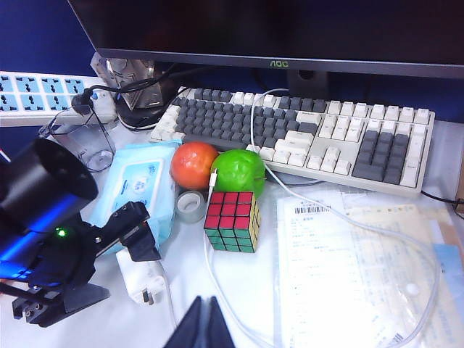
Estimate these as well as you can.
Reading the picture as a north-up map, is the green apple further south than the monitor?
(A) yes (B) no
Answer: A
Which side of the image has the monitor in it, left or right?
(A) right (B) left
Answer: A
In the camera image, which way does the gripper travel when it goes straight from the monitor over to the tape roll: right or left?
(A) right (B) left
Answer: B
